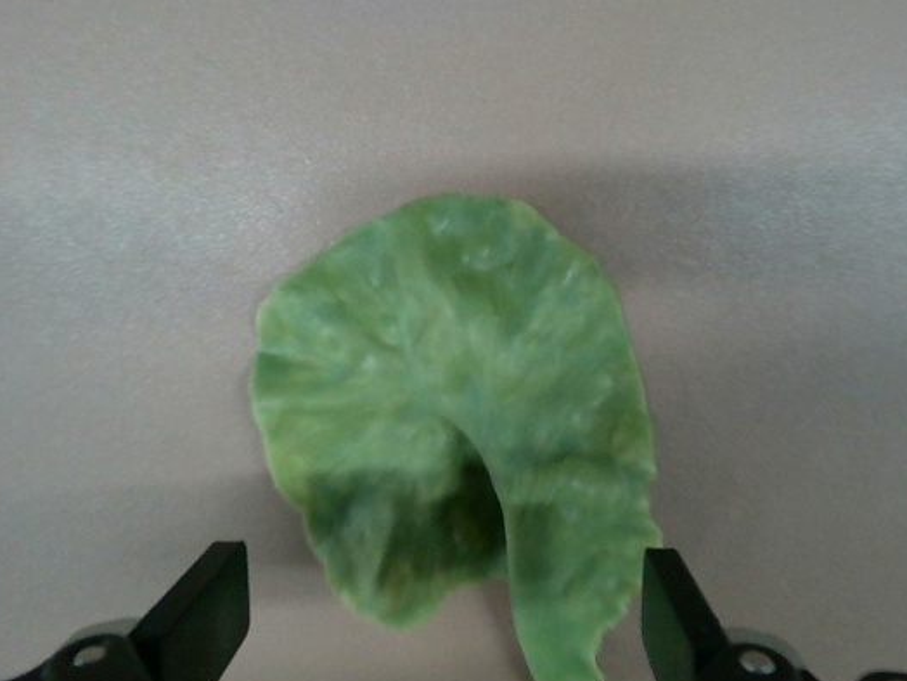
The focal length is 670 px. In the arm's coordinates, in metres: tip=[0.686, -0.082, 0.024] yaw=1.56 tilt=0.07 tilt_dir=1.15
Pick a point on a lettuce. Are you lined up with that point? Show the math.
Lettuce: at (450, 442)
Going straight down, the gripper lands at: (446, 539)
Error right in the image ≈ 0.002 m
Error up in the image ≈ 0.028 m
Image right, in the arm's axes = (cos(yaw), sin(yaw)) = (cos(1.56), sin(1.56)) = (0.011, 1.000)
Image up, in the arm's axes = (-sin(yaw), cos(yaw)) = (-1.000, 0.011)
Move = error right × image right + error up × image up = 0.002 × (0.011, 1.000) + 0.028 × (-1.000, 0.011) = (-0.028, 0.002) m
Target = tip + move = (0.686, -0.082) + (-0.028, 0.002) = (0.658, -0.080) m
Distance to move = √((-0.028)² + 0.002²) = 0.028 m
Lined up (within 0.02 m)? 0.028 ≥ 0.02, so no
